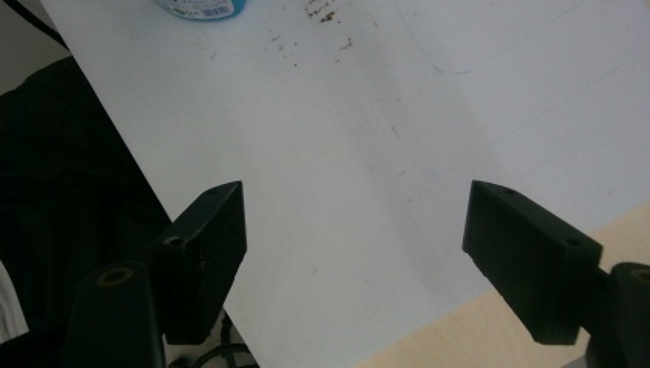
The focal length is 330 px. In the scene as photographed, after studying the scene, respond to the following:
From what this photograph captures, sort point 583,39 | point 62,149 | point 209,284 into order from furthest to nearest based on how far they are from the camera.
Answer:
point 62,149, point 583,39, point 209,284

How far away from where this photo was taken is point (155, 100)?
33.0 cm

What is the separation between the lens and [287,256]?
1.079 feet

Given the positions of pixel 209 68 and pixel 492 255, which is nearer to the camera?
pixel 492 255

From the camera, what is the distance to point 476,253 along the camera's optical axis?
0.097 meters

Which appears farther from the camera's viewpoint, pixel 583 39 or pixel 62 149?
pixel 62 149

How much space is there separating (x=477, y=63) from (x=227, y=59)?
0.241m

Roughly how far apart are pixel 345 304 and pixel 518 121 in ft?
0.798

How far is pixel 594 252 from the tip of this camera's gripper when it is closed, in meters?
0.065

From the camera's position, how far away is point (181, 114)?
0.329 m

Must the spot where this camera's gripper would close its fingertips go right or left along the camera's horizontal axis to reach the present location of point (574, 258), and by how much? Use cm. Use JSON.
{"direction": "right", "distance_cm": 4.0}

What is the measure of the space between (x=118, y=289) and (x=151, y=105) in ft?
1.040

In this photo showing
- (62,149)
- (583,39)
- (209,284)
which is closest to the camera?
(209,284)

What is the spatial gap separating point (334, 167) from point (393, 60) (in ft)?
0.385

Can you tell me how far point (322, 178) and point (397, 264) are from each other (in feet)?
0.365

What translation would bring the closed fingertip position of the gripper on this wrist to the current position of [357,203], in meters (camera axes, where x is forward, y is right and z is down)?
(0.212, 0.024, 0.012)

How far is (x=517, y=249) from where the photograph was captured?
0.079 meters

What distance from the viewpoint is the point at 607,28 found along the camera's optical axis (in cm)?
31.2

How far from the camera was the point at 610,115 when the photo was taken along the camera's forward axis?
12.36 inches

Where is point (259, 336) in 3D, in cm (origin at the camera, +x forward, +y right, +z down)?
(33.2, -6.5, 15.3)

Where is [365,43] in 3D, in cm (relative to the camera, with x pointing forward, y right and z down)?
(32.0, 4.0, -13.5)

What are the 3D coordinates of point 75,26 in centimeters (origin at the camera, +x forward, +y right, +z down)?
(33.1, -24.8, -15.7)

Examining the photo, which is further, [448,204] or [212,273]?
[448,204]

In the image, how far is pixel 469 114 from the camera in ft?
1.045

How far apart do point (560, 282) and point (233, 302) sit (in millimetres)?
316

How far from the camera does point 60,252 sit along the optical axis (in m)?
0.434

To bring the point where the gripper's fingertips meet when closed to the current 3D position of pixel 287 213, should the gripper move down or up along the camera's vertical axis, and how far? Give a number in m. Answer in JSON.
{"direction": "down", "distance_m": 0.023}
